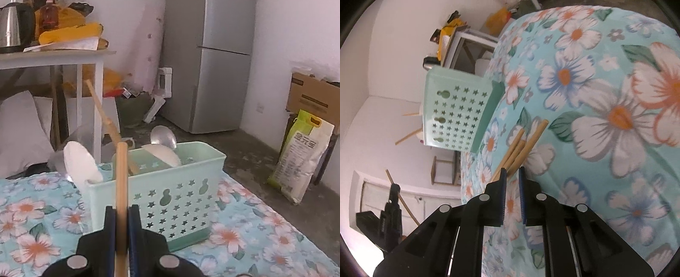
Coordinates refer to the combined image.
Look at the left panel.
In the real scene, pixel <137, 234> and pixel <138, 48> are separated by 7 feet, point to point.
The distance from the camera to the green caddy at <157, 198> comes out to 1 foot.
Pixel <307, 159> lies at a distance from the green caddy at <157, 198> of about 4 feet.
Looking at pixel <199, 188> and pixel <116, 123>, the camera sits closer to pixel <199, 188>.
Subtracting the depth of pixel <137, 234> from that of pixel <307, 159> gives 4 feet.
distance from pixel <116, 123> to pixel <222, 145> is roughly 3 feet
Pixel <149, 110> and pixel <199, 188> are 6 feet apart.
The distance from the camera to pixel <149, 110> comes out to 7 feet.
